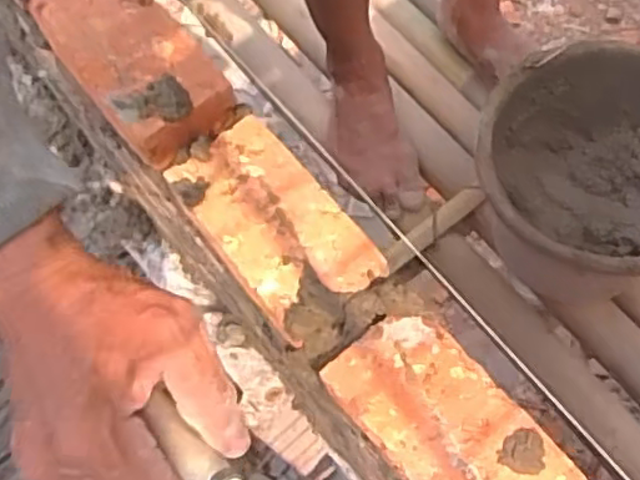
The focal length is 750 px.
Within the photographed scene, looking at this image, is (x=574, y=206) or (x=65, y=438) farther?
(x=574, y=206)

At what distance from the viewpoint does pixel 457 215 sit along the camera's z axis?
93.5 cm

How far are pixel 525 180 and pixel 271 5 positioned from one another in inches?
20.65

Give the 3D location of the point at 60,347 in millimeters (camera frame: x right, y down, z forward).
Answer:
(-106, 45, 332)

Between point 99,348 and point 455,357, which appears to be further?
point 455,357

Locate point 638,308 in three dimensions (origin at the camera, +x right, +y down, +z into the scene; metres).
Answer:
(0.388, 0.084, 0.866)

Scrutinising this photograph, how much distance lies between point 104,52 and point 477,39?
1.771ft

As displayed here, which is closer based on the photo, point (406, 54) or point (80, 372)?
point (80, 372)

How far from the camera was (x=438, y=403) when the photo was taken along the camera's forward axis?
0.445 meters

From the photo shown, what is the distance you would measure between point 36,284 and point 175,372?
0.070m

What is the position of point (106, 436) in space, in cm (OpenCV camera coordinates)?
(-8.3, 7.9, 31.5)

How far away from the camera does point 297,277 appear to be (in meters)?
0.491

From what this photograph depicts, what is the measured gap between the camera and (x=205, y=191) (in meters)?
0.521

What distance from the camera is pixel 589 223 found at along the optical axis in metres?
0.793

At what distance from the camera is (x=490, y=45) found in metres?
0.961

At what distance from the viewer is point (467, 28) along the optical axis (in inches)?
38.29

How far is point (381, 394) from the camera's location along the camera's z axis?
448mm

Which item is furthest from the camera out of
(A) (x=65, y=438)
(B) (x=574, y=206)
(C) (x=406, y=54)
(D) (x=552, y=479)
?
(C) (x=406, y=54)

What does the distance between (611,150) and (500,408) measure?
0.517 meters

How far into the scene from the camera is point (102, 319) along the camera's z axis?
33.4 centimetres

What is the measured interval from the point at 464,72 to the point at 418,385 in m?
0.716

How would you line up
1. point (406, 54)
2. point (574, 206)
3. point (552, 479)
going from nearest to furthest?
point (552, 479) < point (574, 206) < point (406, 54)

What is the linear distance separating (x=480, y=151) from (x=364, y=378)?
1.181ft
